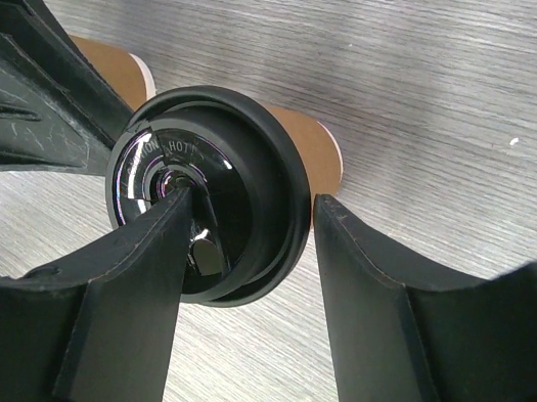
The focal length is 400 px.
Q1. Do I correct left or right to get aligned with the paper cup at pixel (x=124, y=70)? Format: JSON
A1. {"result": "left"}

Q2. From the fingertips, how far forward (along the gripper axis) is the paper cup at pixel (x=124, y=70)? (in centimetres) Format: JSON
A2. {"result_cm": 12.7}

